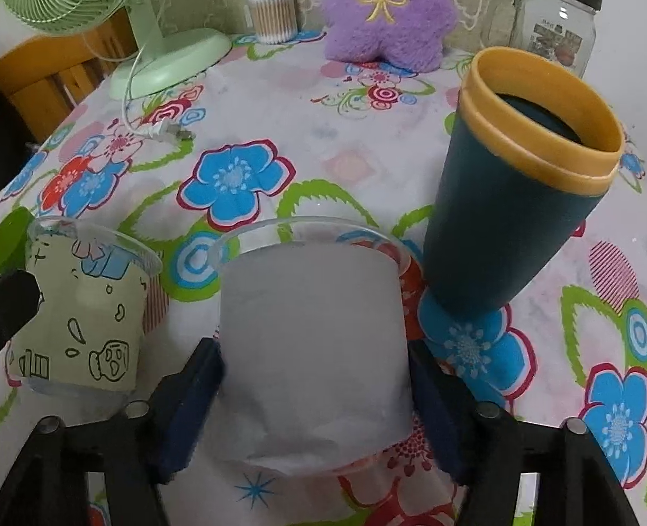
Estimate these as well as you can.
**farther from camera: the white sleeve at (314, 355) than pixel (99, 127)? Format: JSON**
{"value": false}

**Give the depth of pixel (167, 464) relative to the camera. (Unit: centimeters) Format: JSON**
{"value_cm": 6.0}

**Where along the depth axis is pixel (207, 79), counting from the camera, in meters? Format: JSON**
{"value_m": 0.295}

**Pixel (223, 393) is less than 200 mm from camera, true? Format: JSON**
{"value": true}

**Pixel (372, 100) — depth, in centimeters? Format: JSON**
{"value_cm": 24.8}

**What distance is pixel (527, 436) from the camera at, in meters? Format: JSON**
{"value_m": 0.066}

